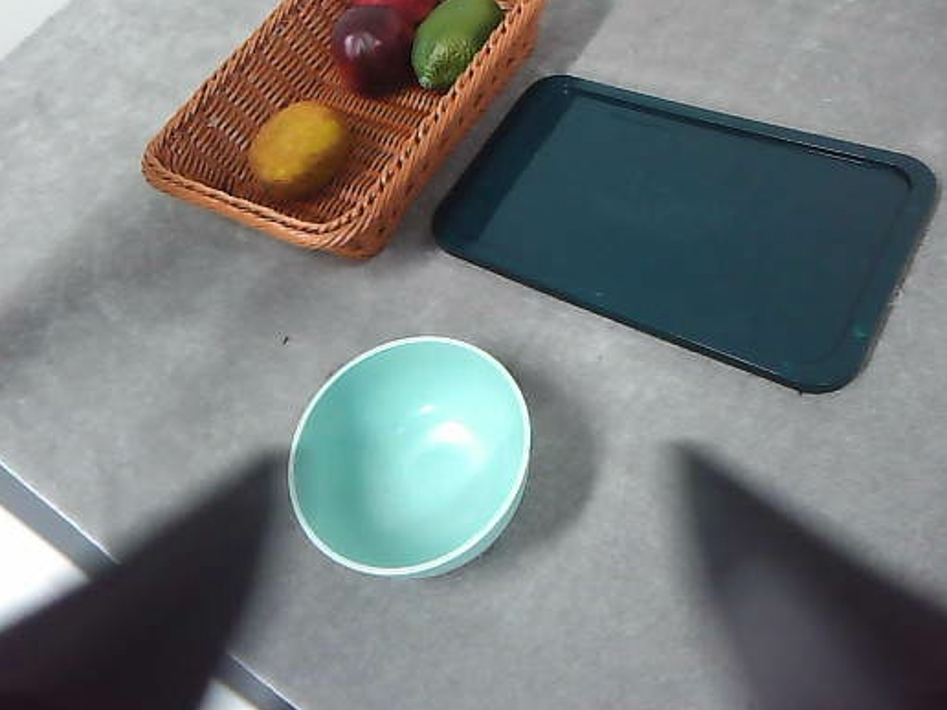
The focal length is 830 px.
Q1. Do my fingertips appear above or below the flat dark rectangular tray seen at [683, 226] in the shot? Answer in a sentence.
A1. In the shot, the fingertips are below the flat dark rectangular tray seen at [683, 226].

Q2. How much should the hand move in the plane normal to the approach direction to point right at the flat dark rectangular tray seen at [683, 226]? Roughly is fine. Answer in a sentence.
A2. Shift 0.12 metres right and 0.08 metres down.

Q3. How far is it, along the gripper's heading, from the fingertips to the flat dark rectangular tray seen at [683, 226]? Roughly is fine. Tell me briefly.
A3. 0.36 metres more.

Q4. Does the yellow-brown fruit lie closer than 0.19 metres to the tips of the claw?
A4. No

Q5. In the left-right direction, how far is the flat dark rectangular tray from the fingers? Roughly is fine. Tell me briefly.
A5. For the flat dark rectangular tray: 0.12 metres right.

